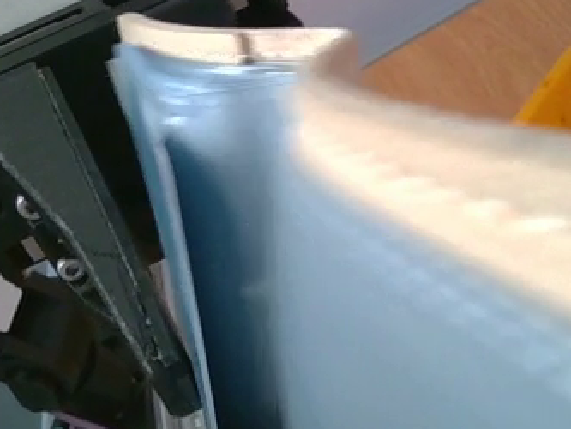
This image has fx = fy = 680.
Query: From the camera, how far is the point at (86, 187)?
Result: 5.0 inches
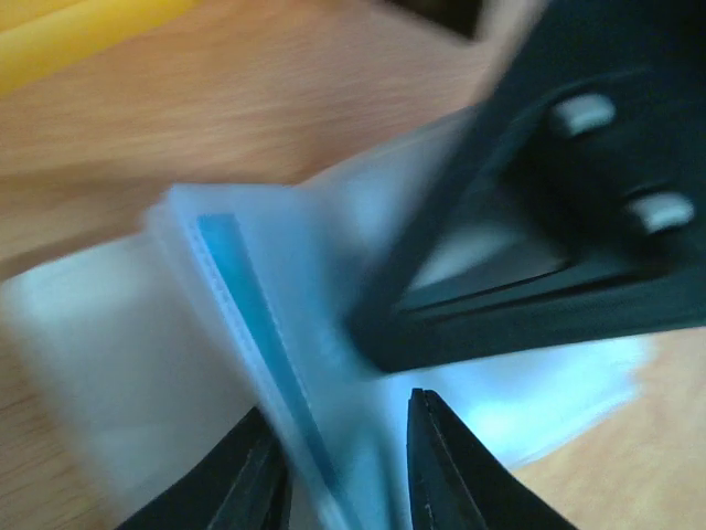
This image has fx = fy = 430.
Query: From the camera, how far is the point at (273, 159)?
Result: 5.3 inches
